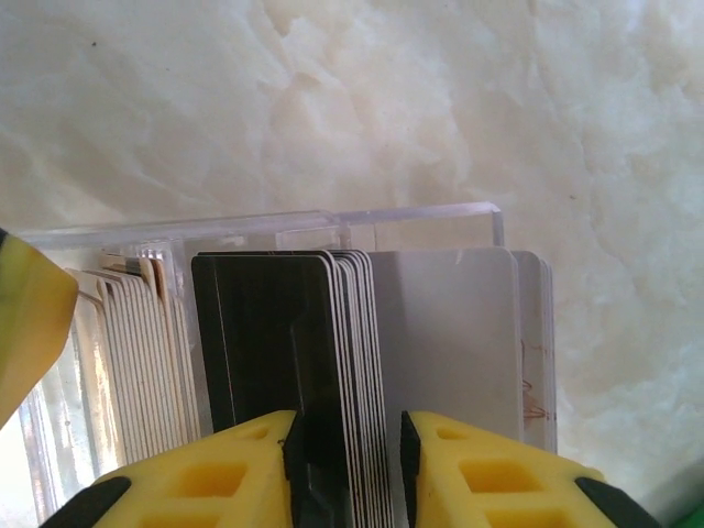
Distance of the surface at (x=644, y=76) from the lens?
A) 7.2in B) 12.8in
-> A
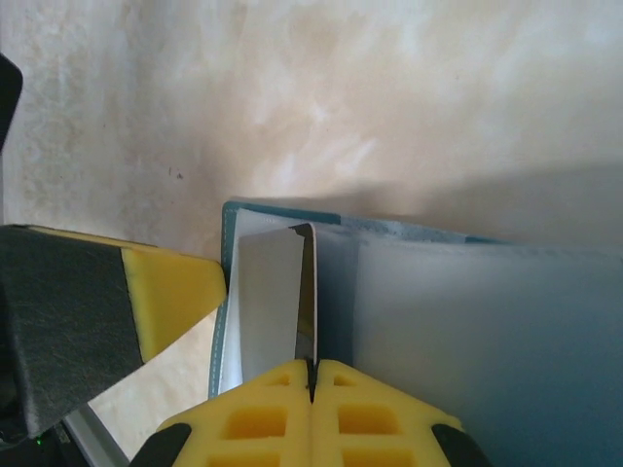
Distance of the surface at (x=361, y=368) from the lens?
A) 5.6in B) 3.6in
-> B
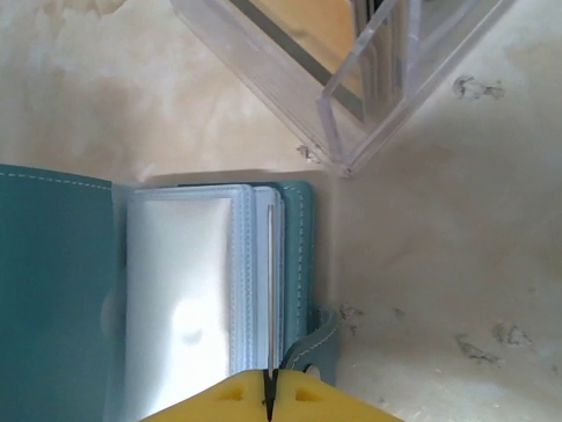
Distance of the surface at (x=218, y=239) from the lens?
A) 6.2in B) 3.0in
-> A
